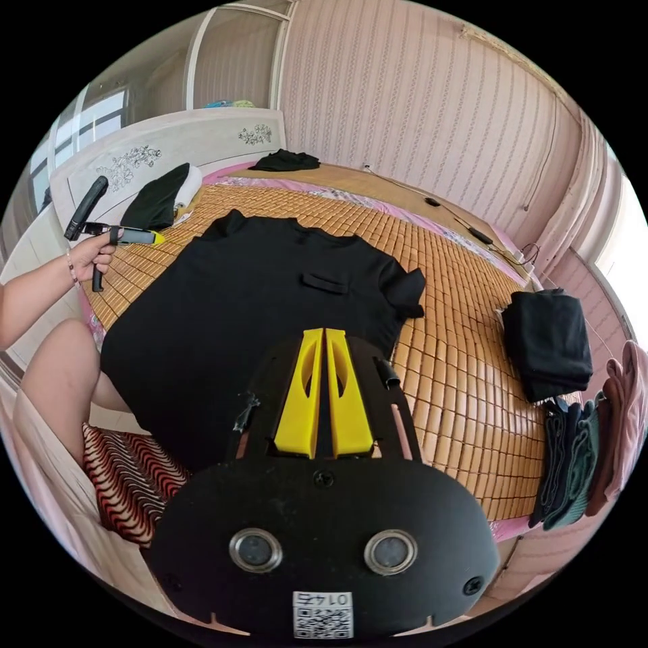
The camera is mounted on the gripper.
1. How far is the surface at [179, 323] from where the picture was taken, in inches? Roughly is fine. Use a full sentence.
The range from the camera to the surface at [179, 323] is 11 in.
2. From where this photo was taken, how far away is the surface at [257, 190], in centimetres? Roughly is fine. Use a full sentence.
Seen from the camera, the surface at [257, 190] lies at a depth of 76 cm.
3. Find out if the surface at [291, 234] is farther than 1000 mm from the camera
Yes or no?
No.
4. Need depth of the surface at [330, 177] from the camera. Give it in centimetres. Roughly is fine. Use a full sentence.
The depth of the surface at [330, 177] is 106 cm.
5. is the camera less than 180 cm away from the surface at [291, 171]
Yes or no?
Yes.
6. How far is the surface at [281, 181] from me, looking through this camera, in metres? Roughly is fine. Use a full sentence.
In camera coordinates, the surface at [281, 181] has a depth of 0.88 m.
